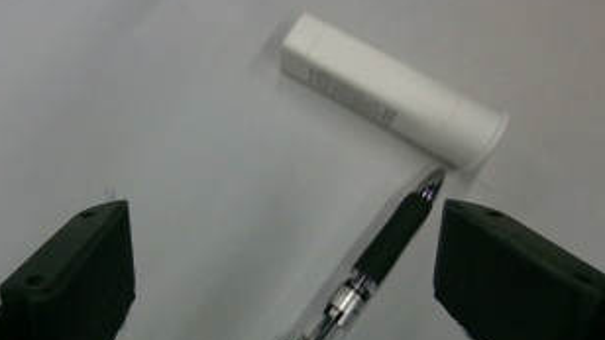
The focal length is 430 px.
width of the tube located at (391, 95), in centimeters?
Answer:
2.5 centimeters.
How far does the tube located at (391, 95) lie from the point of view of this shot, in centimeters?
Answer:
15.9 centimeters.
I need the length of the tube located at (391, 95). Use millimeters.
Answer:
87 millimeters.
